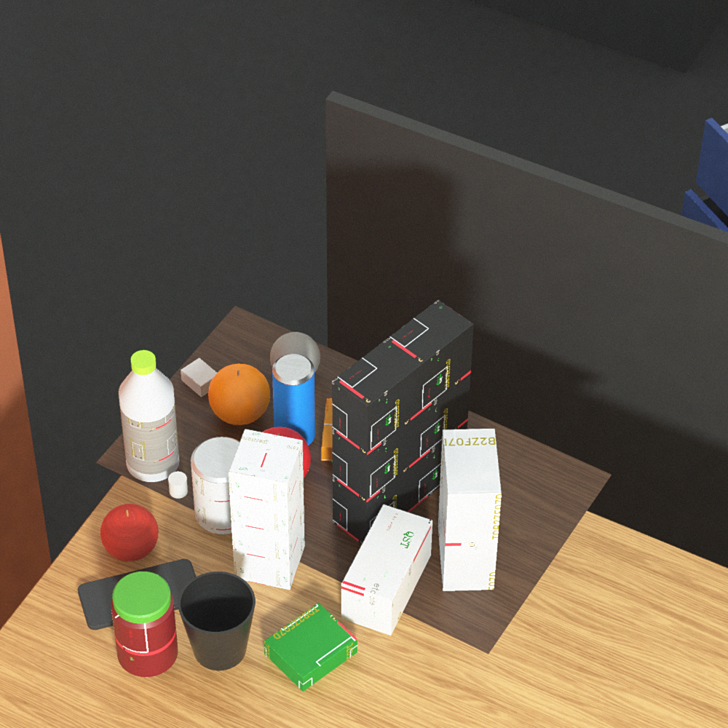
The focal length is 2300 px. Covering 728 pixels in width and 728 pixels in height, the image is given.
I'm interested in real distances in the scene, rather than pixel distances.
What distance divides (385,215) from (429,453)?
19.85 inches

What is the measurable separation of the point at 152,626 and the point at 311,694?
0.213 m

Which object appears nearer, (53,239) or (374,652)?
(374,652)

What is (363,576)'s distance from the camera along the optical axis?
275.5 centimetres

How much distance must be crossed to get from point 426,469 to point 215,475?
270 mm

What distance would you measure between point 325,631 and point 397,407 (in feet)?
0.929

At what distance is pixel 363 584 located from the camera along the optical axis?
9.013 ft

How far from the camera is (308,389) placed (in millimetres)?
2901

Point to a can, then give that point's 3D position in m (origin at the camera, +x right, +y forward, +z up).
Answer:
(213, 483), at (-0.184, 2.809, -0.146)

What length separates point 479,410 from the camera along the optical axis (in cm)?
344.3

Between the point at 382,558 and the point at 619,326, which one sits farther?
the point at 619,326

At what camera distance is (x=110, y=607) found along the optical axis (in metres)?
2.800

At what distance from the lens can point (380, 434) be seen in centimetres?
273.8

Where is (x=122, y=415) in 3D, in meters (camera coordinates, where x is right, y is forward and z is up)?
(-0.302, 2.875, -0.064)

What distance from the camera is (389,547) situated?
2.786 m

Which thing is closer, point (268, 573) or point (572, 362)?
point (268, 573)

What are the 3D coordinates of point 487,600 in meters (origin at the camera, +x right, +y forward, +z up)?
(0.151, 2.820, -0.291)

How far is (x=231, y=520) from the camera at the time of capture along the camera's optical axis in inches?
108.43
